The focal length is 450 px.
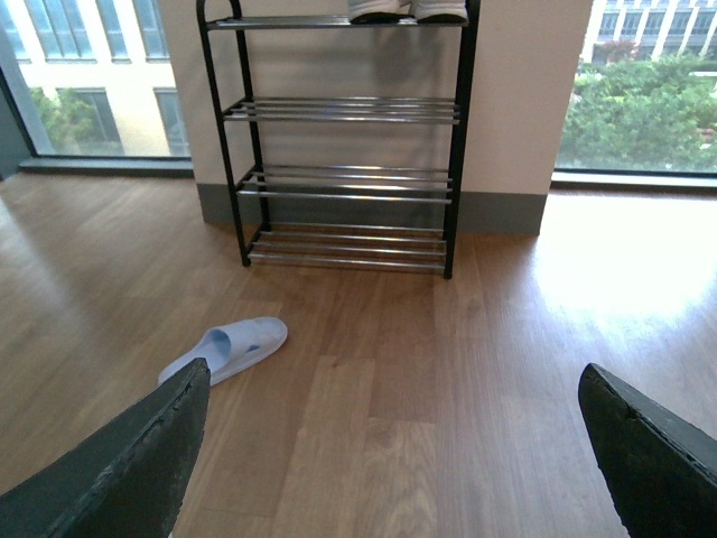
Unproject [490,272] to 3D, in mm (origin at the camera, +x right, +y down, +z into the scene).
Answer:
(314, -3, 1067)

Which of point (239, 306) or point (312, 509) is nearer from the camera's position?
point (312, 509)

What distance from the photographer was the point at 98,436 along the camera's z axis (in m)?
0.071

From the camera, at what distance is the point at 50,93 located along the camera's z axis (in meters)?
1.589

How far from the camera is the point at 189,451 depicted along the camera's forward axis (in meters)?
0.088

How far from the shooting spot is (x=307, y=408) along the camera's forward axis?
0.735m

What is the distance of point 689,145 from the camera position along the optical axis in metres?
1.368

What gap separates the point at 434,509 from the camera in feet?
1.952

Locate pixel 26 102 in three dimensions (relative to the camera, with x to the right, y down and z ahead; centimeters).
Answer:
(-119.8, -61.9, 159.2)

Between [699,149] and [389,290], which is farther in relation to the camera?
[699,149]

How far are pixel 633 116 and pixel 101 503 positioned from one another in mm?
1649

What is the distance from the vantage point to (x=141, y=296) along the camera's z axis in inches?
38.90

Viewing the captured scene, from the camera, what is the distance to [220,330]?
0.794m

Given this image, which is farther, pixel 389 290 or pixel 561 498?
pixel 389 290

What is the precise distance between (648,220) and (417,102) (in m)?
0.817

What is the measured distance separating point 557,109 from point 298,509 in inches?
37.02

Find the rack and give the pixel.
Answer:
(347, 135)

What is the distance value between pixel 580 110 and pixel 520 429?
110.2cm
